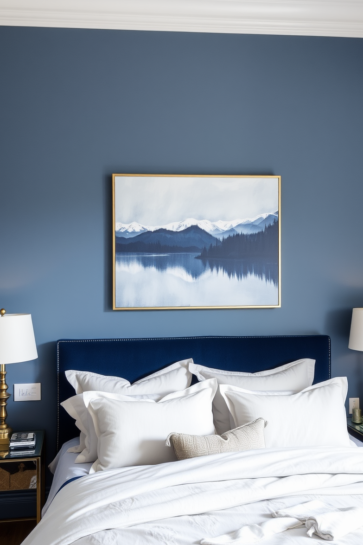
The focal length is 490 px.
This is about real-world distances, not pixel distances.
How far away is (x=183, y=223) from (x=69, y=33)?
4.47 feet

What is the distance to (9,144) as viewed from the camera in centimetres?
305

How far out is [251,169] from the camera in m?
3.26

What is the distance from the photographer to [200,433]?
2485mm

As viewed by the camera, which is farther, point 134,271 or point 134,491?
point 134,271

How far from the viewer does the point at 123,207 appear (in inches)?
122

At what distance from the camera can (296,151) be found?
10.8ft

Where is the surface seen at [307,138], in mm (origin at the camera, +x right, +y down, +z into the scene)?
(832, -878, 3310)

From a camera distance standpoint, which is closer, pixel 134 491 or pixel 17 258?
pixel 134 491

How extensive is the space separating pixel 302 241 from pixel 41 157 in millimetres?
1755

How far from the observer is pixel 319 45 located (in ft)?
10.9

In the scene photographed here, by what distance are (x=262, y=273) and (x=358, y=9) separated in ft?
5.89

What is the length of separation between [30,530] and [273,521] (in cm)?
181

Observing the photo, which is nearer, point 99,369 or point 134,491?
point 134,491

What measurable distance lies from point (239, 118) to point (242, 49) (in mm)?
435

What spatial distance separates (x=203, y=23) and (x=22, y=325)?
2181 mm

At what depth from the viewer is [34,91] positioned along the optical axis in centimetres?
307

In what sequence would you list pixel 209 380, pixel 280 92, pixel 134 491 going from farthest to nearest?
pixel 280 92, pixel 209 380, pixel 134 491

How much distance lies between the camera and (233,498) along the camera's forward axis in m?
1.90

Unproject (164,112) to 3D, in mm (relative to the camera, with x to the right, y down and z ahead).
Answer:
(-110, -1014, 3183)

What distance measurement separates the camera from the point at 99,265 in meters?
3.09

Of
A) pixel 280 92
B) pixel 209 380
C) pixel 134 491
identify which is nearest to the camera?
pixel 134 491

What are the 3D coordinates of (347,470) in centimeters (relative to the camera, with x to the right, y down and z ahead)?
(73, 87, 213)
